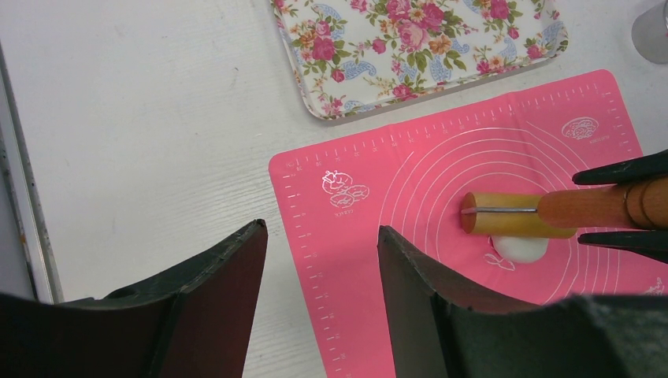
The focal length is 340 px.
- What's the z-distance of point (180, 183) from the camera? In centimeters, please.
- about 31.3 cm
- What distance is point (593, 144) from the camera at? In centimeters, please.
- about 37.1 cm
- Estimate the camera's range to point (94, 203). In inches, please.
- about 11.9 in
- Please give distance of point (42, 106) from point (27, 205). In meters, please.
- about 0.090 m
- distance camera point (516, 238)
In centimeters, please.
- about 32.3 cm
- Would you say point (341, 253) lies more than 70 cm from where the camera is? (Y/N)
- N
